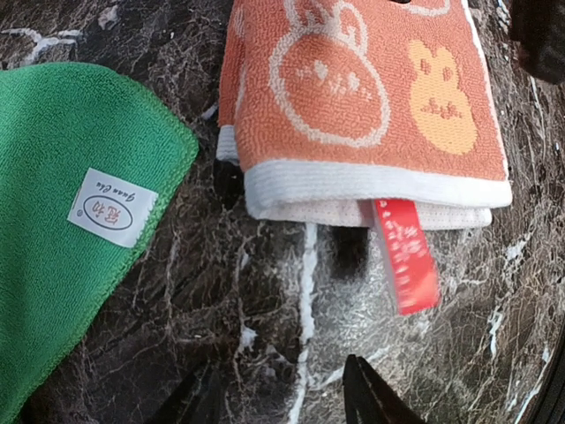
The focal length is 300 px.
From the camera's view, to catch the red tag at (412, 265) before it topples sideways into the white tag at (112, 208), put the support on its left or right side?
Left.

To crop this photo so the white tag at (112, 208) is cut out but the red tag at (412, 265) stays in, which side should be trimmed: right or left?
Left.

